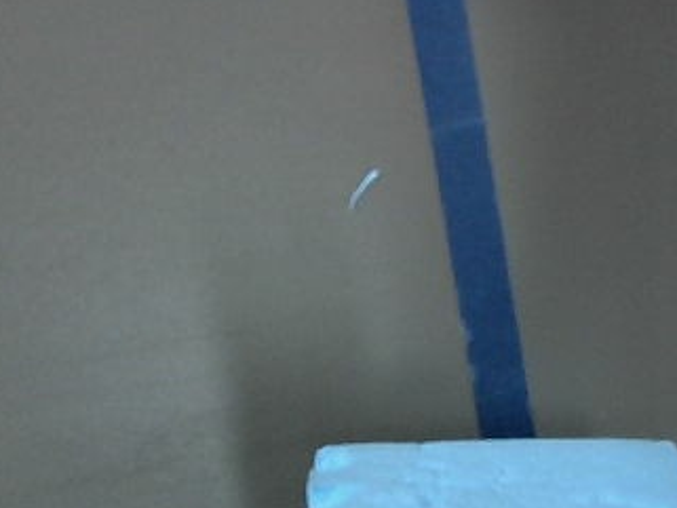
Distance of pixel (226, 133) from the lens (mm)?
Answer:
~174 mm.
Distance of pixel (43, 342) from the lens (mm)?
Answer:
~179 mm.
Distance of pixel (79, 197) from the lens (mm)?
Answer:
~176 mm.
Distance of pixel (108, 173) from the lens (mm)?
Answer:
~175 mm.
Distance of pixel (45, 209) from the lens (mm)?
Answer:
~177 mm.
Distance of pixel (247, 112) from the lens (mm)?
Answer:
~173 mm.
